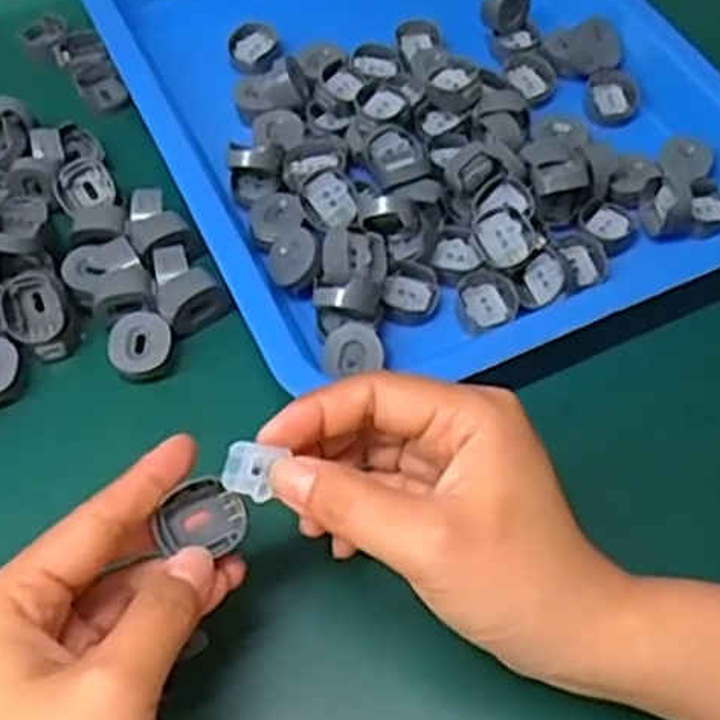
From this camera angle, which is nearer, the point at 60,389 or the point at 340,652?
the point at 340,652

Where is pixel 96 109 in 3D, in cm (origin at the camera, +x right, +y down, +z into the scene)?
(-13.6, -13.0, 49.6)

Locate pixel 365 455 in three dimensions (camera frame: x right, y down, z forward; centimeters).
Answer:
(0.2, 3.3, 33.2)

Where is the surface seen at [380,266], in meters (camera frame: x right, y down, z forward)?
(0.009, -0.040, 0.409)

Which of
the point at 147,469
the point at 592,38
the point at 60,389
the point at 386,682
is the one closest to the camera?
the point at 147,469

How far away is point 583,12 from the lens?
0.504 m

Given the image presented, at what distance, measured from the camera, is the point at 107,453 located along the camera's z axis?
39.9 cm

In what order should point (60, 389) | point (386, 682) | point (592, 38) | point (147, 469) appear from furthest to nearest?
point (592, 38) > point (60, 389) > point (386, 682) > point (147, 469)

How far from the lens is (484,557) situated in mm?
279

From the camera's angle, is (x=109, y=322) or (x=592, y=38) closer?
(x=109, y=322)

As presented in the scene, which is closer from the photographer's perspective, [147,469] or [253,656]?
[147,469]

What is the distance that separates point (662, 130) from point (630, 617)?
0.283 meters

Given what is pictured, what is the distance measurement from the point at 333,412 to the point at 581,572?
0.090m

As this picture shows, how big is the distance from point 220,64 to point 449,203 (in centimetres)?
16.5

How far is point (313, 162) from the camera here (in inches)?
17.47

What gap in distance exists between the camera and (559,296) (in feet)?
1.336

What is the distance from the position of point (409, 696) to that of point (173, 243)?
0.211 meters

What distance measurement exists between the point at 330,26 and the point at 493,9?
0.098 meters

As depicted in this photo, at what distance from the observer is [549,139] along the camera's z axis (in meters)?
0.461

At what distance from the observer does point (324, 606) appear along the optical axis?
0.362m

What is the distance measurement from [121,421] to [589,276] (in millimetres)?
212

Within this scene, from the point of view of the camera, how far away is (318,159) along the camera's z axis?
44.4 cm

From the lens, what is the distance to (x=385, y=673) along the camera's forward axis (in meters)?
0.345
